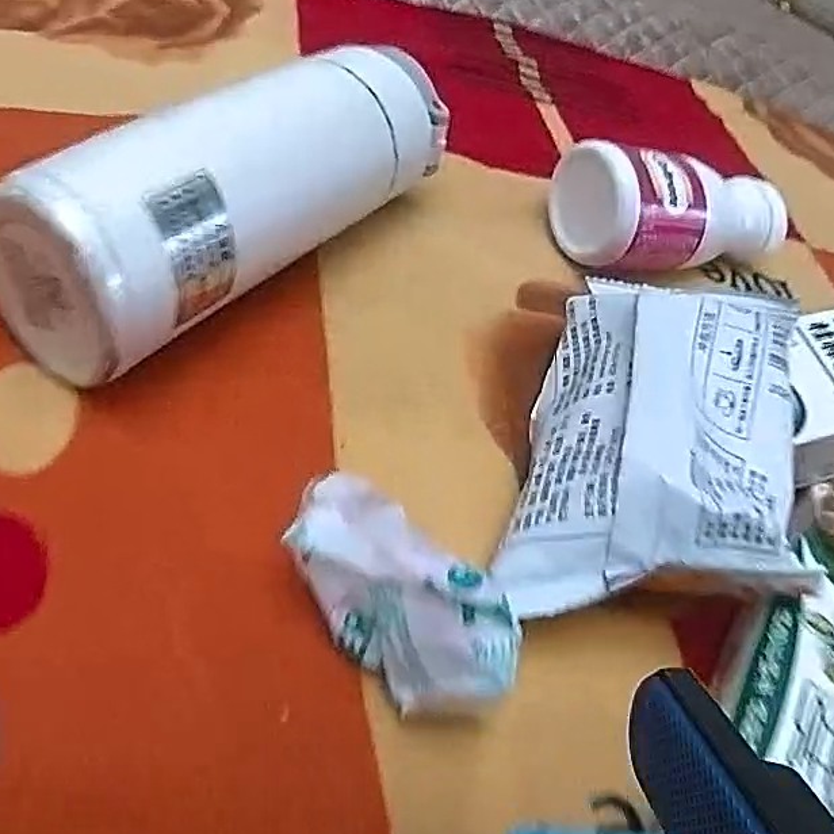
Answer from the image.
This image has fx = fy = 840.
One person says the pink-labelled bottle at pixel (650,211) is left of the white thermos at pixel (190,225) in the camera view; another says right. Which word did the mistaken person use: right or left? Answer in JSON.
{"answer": "left"}
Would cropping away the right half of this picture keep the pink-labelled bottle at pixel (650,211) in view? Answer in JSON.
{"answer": "no"}
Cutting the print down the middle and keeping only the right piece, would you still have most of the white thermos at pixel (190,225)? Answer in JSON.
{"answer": "no"}
